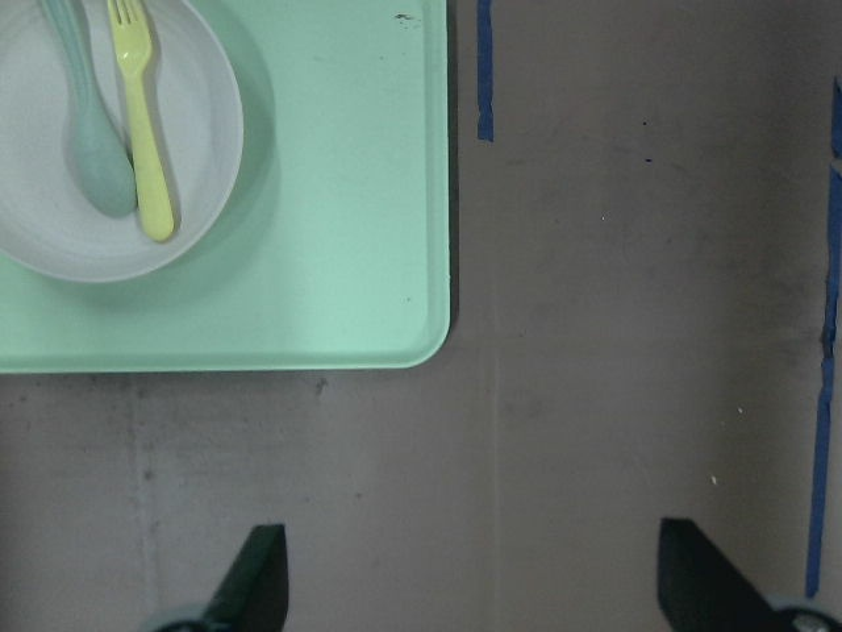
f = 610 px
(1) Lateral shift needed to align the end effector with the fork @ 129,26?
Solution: 20.0cm left
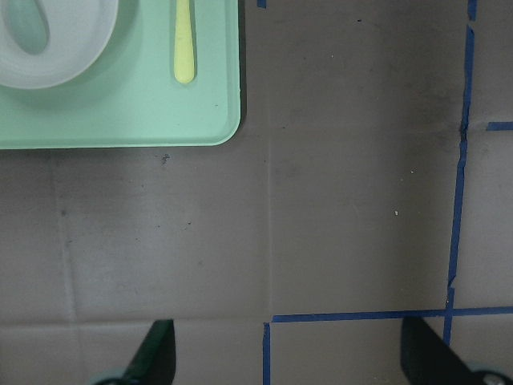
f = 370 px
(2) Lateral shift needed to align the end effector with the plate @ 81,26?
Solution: 20.7cm left
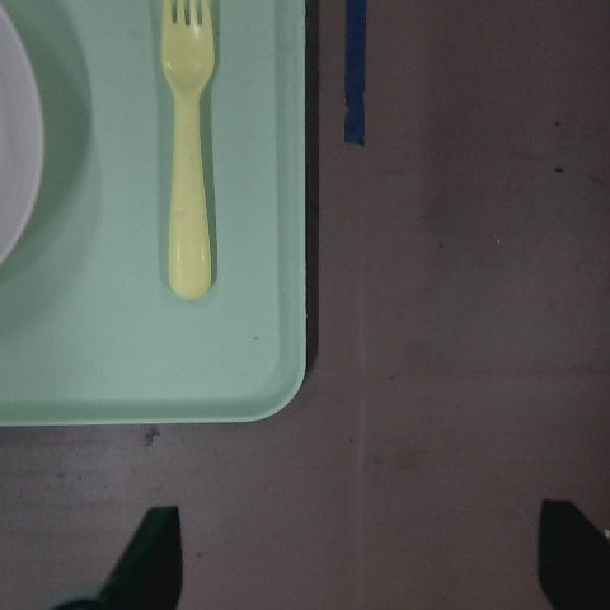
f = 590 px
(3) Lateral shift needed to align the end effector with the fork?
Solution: 7.4cm left
